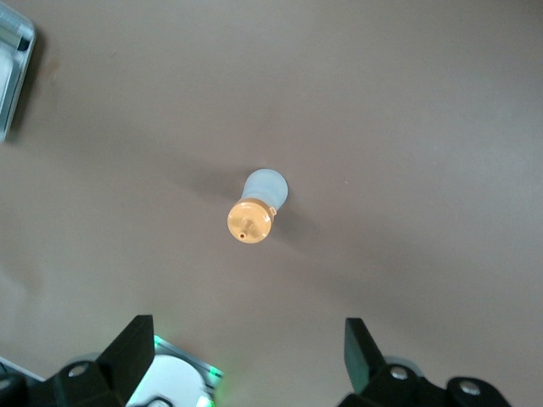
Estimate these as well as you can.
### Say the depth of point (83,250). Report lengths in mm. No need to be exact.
approximately 618 millimeters

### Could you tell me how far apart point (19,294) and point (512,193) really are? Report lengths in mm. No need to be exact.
approximately 926 millimeters

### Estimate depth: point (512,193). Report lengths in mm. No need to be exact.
approximately 499 millimeters

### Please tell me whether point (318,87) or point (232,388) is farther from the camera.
point (232,388)

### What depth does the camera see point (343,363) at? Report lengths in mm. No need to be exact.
approximately 628 millimeters

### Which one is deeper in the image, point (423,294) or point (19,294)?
point (19,294)

